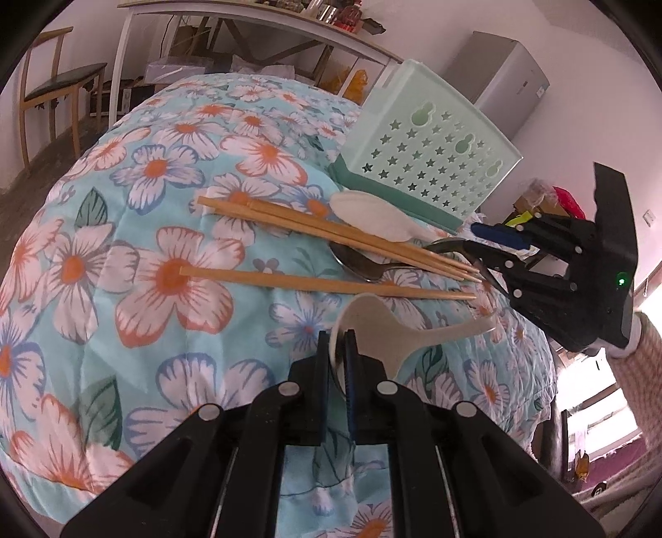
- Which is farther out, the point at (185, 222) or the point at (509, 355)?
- The point at (509, 355)
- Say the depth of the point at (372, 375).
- Approx. 84 mm
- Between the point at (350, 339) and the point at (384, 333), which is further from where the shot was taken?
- The point at (384, 333)
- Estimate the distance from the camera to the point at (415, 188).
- Approx. 239 mm
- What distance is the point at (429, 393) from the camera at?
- Approx. 130 mm
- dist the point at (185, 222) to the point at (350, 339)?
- Approx. 105 mm
